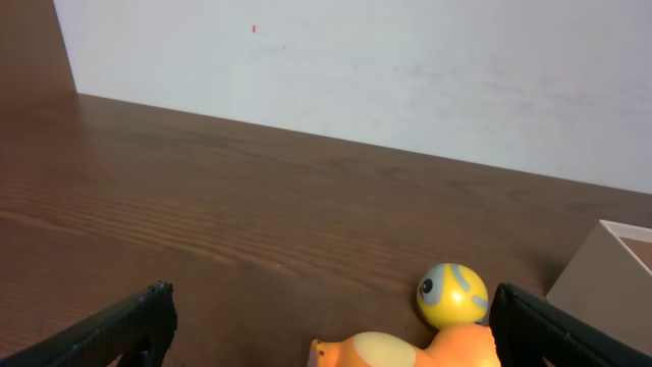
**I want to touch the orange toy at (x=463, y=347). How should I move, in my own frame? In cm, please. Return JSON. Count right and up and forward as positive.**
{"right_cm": 8.8, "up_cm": -11.6, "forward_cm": 7.5}

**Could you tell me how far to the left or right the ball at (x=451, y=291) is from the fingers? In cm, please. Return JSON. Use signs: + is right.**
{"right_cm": 9.9}

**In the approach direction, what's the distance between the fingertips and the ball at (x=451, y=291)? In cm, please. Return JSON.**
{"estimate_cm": 12.9}

